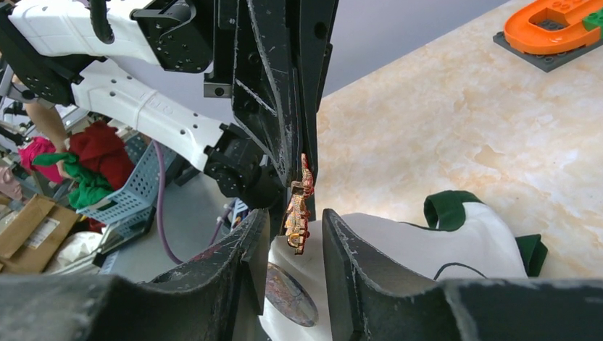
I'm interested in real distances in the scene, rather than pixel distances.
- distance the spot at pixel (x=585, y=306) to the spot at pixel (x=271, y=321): 0.160m
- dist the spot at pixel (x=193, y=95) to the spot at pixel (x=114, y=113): 0.337m
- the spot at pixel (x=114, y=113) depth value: 0.420m
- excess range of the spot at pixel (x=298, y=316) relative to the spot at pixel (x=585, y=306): 0.125m
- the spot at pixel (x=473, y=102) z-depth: 0.452m
